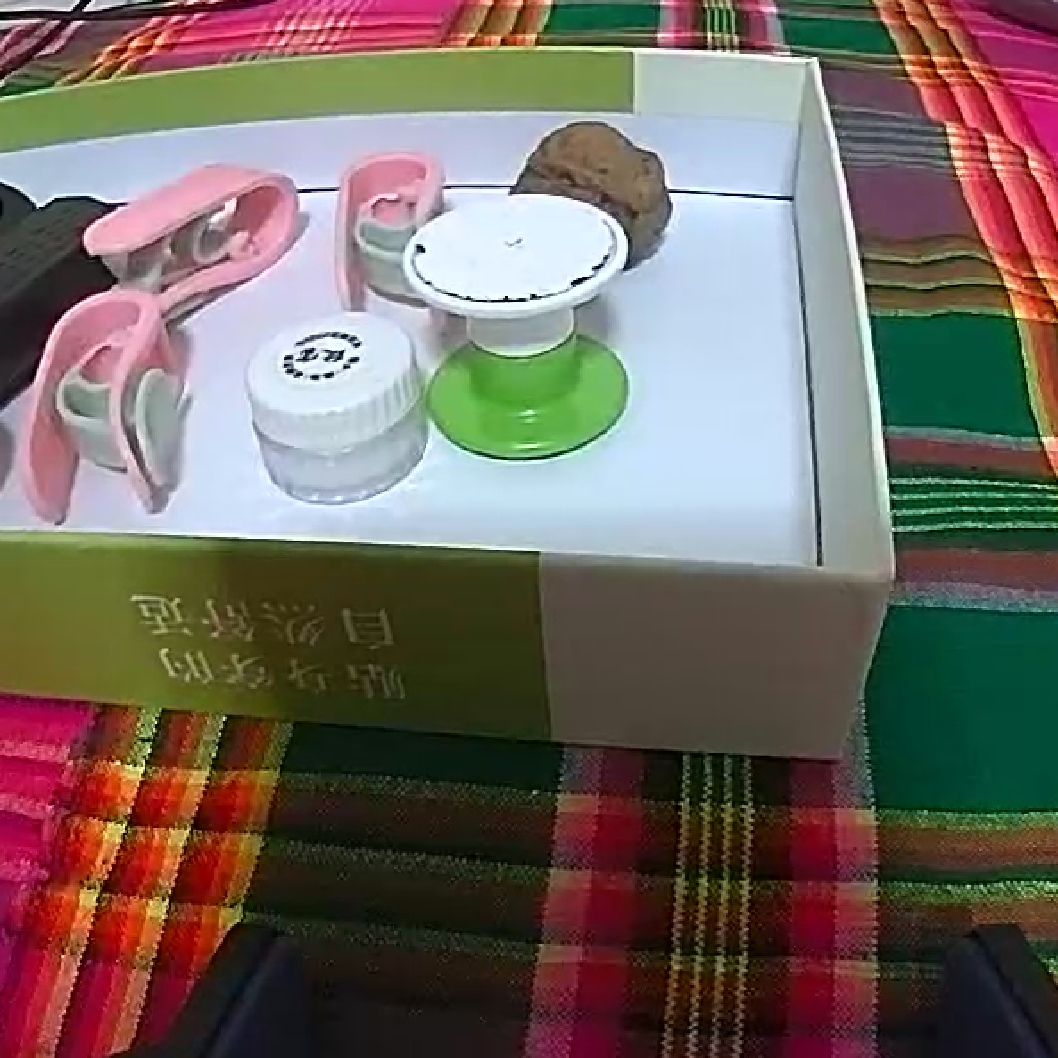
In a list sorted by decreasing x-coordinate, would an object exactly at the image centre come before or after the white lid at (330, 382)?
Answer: before
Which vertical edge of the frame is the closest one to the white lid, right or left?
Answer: left
